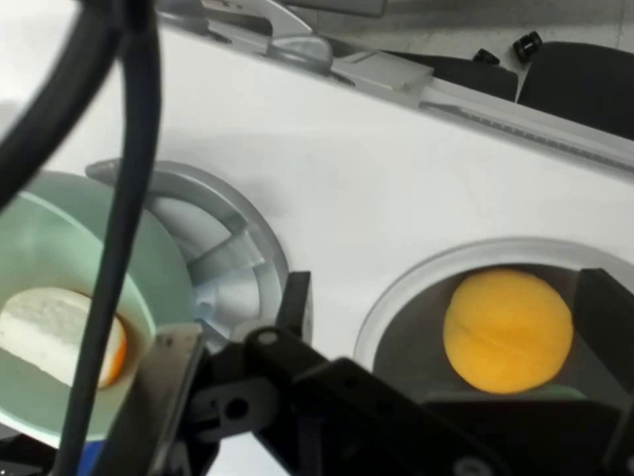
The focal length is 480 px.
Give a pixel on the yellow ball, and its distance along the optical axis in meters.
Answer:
[508, 330], 0.233 meters

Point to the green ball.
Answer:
(563, 393)

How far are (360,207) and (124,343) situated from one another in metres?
0.14

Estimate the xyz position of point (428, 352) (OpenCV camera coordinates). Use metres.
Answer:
(0.060, 0.062, 0.256)

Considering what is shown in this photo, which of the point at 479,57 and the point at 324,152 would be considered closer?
the point at 324,152

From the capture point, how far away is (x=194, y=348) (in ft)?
0.37

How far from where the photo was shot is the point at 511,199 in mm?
203

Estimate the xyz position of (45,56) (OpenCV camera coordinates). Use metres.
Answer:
(-0.131, -0.088, 0.247)

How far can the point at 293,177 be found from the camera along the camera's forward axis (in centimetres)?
23.0

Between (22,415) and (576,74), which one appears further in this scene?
(576,74)

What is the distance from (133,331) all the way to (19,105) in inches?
5.11

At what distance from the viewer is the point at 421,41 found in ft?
3.36

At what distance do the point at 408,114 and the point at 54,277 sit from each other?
0.18 meters

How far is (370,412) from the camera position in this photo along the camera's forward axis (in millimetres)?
83

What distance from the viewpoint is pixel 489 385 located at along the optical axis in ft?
0.80

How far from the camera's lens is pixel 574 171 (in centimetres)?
19.1

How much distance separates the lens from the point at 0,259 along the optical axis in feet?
0.75

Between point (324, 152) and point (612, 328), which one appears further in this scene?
point (324, 152)

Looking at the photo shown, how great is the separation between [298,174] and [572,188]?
0.12 meters
